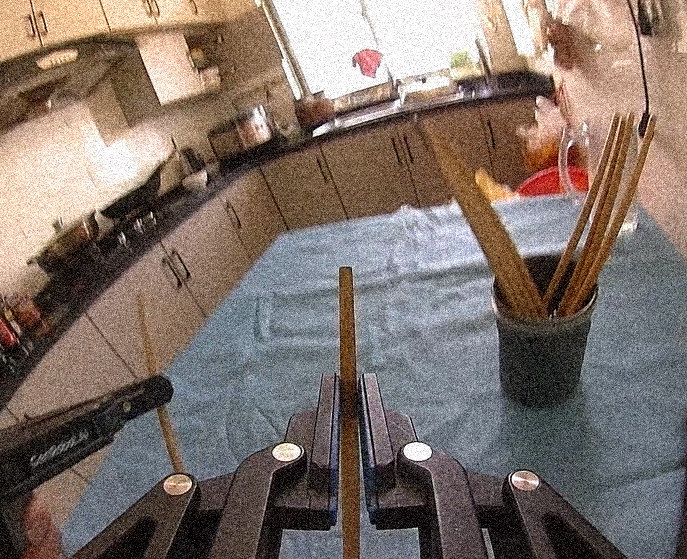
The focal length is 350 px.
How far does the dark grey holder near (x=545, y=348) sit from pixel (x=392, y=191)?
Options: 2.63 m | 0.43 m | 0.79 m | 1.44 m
1.44 m
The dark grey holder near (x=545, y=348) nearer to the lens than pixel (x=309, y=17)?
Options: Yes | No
Yes
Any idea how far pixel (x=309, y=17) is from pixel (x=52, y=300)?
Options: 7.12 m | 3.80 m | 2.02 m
2.02 m
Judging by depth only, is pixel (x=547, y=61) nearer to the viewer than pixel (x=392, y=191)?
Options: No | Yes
Yes
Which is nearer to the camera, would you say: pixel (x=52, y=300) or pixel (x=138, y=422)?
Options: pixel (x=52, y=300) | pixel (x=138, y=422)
pixel (x=138, y=422)
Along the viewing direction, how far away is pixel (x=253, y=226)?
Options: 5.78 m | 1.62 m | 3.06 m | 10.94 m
1.62 m
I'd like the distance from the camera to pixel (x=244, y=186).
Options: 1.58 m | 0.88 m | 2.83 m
1.58 m
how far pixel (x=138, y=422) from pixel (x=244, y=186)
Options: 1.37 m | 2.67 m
1.37 m
